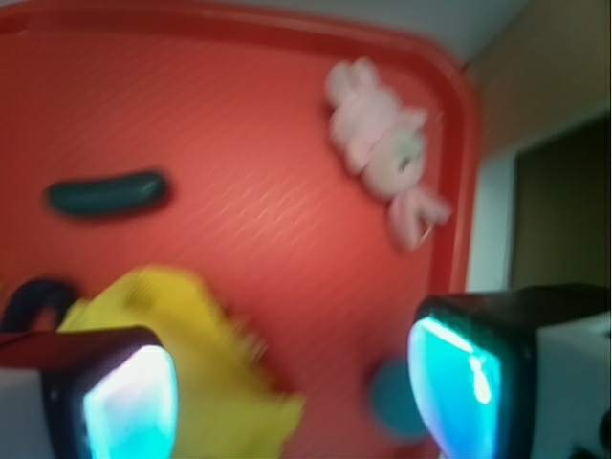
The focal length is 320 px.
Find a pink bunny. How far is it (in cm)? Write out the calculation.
Position in the image: (377, 133)
Edges: (334, 67), (444, 223)
Apparent size = √((444 - 334)² + (223 - 67)²) = 191 px
Real size ≈ 11.6 cm
Distance from the camera = focal length · real size / apparent size = 320 · 11.6 / 191 = 19.4 cm
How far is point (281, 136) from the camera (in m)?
0.197
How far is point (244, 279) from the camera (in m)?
0.187
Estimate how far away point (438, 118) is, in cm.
20.1
